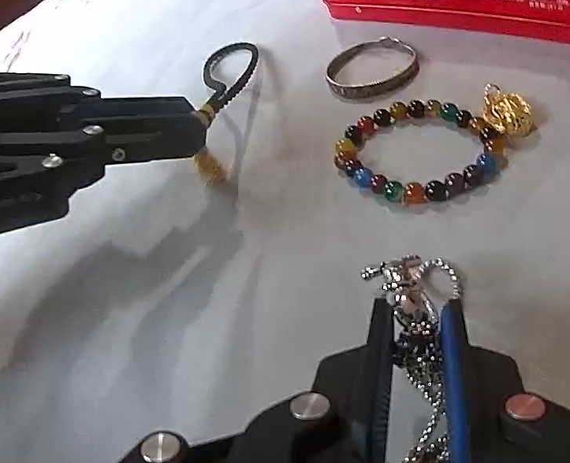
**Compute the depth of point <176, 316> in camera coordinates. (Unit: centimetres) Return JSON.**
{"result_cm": 19.3}

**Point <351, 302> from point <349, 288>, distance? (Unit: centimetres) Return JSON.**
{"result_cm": 0.6}

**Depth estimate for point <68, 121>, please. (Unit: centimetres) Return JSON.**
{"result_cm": 18.7}

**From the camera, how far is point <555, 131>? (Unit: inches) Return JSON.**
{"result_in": 6.7}

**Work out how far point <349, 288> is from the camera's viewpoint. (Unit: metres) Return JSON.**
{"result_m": 0.168}

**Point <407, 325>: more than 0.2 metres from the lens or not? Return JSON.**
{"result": false}

